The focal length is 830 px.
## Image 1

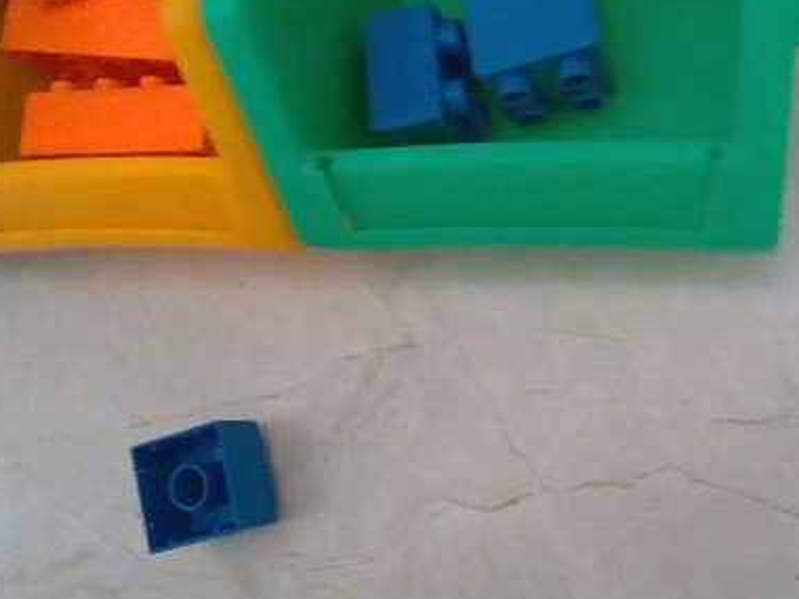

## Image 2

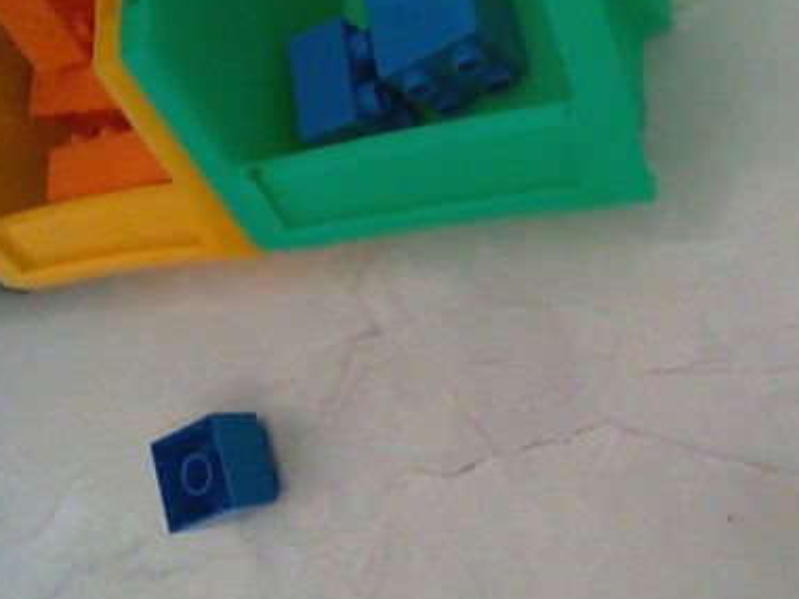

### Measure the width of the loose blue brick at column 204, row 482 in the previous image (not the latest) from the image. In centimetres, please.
Best guess: 3.7 cm.

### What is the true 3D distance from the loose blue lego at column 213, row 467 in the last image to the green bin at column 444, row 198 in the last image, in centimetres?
Looks like 12.2 cm.

